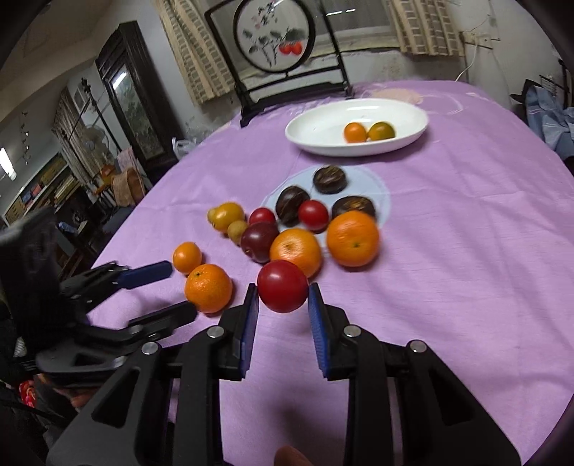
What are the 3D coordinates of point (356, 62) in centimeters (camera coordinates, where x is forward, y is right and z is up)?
(86.8, 38.3, 92.2)

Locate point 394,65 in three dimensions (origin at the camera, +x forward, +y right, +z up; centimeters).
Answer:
(79.5, 57.8, 88.9)

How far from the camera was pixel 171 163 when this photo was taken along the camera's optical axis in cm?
154.8

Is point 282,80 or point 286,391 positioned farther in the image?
point 282,80

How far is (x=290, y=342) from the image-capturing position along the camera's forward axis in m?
0.148

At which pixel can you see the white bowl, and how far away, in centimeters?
(322, 125), 40.7 centimeters

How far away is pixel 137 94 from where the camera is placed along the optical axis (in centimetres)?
113.6

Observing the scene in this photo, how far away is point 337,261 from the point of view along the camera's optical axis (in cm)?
17.4

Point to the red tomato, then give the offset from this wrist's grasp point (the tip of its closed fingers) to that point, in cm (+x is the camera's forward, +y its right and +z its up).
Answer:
(282, 286), offset (-1.7, -0.2, 1.0)

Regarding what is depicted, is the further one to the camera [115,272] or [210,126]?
[210,126]

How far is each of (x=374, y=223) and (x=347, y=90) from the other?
50.7cm

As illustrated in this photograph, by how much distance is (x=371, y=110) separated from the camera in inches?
15.27

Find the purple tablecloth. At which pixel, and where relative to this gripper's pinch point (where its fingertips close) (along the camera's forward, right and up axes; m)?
[466,251], offset (0.008, 0.151, 0.022)

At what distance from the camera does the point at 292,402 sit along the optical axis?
109 mm

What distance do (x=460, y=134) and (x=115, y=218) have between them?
2360mm

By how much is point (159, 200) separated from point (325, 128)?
0.386 metres

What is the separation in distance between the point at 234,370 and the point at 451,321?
14.1 centimetres

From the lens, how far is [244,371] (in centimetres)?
6.7

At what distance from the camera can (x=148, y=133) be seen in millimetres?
1403
